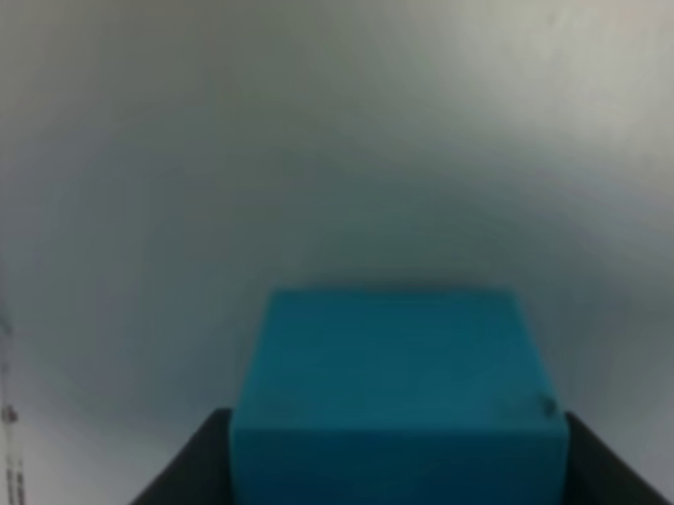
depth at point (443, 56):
120 millimeters
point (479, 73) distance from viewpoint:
121 millimeters
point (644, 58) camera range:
119 millimeters
